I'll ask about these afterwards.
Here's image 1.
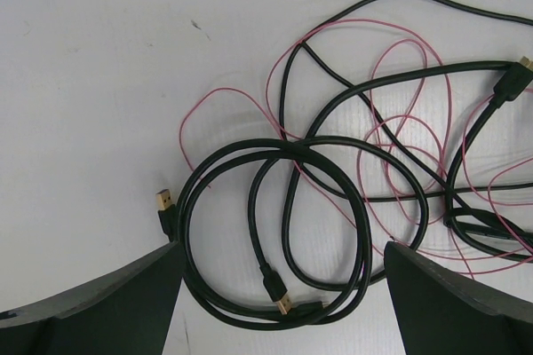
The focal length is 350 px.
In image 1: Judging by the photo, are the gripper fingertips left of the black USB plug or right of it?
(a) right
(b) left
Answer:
b
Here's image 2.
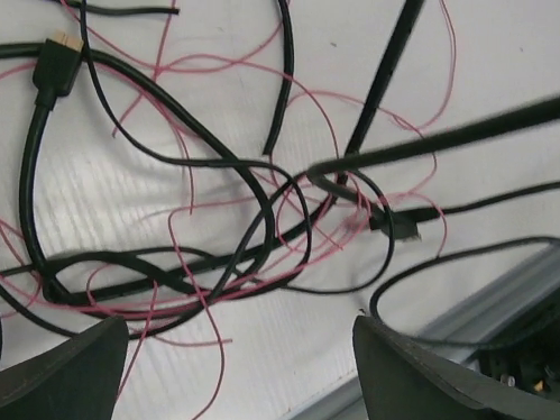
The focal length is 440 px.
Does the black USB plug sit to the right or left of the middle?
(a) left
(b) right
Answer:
a
